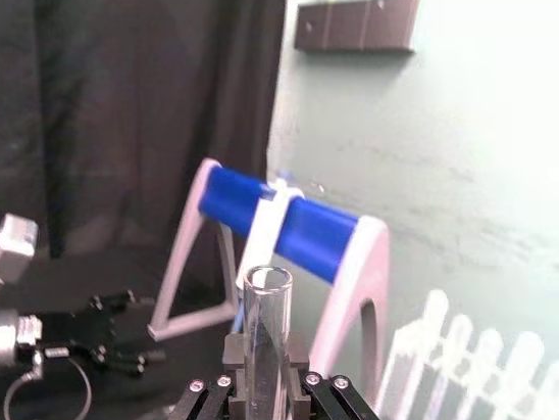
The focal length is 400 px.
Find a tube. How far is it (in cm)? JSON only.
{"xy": [267, 283], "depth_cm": 13.4}
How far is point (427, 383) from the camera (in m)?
0.769
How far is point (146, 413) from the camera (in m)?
0.477
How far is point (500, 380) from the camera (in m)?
0.312
